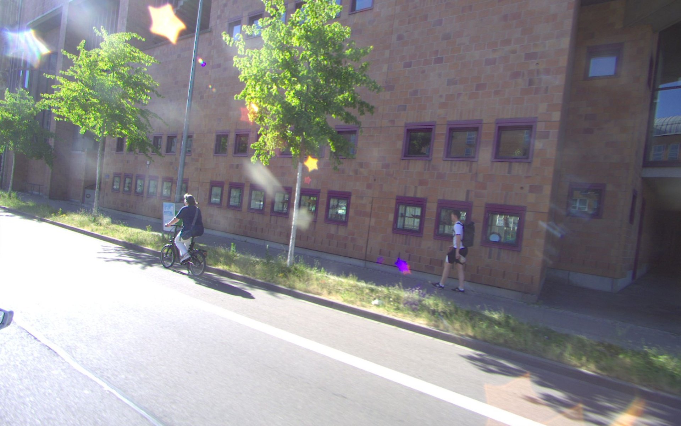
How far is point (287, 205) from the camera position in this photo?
12591 millimetres

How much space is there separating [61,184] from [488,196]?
27.9 meters

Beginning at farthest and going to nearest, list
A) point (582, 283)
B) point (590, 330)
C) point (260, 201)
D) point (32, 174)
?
point (32, 174) > point (260, 201) > point (582, 283) > point (590, 330)

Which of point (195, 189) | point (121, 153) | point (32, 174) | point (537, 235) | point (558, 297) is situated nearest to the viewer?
point (537, 235)

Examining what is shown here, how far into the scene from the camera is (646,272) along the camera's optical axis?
1449 centimetres

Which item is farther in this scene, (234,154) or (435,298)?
(234,154)

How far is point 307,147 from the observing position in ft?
30.3

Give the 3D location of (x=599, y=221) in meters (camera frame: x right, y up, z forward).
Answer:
(7.56, 0.03, 10.28)

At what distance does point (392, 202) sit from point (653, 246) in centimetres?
1340

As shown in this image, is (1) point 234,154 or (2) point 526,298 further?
(1) point 234,154

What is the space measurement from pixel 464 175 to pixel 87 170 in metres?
22.1

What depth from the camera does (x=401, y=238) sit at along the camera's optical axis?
9759 millimetres

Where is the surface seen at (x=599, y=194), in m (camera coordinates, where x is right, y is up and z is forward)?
(7.61, 0.82, 10.34)

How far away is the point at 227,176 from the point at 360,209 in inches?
247

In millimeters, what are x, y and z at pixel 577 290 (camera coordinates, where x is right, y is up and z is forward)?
(6641, -1840, 9856)

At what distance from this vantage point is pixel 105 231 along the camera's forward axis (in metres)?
11.8

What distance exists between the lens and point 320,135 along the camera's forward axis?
7.51m

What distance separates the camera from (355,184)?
35.0ft

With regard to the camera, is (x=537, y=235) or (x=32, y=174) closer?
(x=537, y=235)

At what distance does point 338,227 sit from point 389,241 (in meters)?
1.78

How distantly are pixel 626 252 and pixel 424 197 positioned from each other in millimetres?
6459

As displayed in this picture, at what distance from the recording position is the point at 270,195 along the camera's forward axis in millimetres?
12564

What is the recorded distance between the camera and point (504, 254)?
8.33 metres
